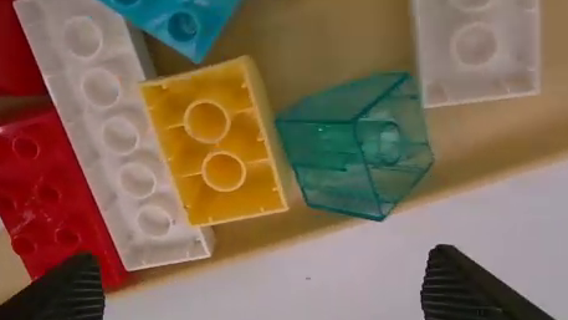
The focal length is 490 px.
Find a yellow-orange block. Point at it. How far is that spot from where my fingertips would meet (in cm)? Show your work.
Where the fingertips would meet: at (264, 277), depth ≈ 9.5 cm
Yellow-orange block: at (210, 115), depth ≈ 14.0 cm
Forward = object depth − fingertip depth = 14.0 − 9.5 = 4.5 cm
Right of the fingertips ≈ -1.5 cm
Down from the fingertips ≈ -3.0 cm
Straight-line distance = √(forward² + right² + down²) = √(4.5² + (-1.5)² + (-3.0)²) = 5.6 cm
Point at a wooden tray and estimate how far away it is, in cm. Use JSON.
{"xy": [346, 32], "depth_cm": 14.9}
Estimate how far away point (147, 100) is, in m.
0.14
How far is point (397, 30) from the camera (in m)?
0.15
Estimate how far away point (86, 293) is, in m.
0.09
